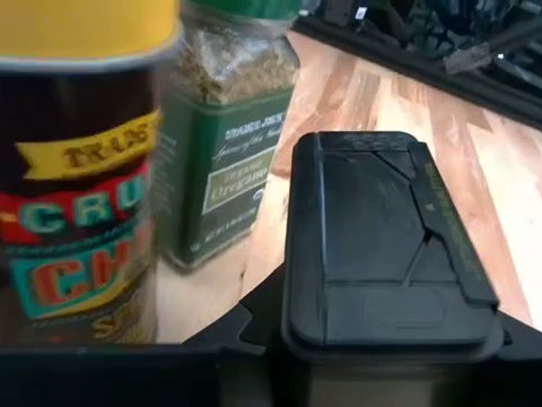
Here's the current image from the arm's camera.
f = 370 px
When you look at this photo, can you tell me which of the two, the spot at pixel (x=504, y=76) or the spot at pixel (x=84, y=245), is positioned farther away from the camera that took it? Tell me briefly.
The spot at pixel (x=504, y=76), I'd say.
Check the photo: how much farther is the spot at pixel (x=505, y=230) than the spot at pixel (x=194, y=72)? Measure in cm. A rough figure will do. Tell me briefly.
Approximately 15 cm.
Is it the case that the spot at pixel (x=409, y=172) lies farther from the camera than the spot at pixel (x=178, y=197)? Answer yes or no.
no
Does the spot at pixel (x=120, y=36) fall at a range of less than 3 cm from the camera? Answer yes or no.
no
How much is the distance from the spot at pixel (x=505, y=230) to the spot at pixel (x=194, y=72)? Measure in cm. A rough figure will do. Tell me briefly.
Straight line: 24 cm.
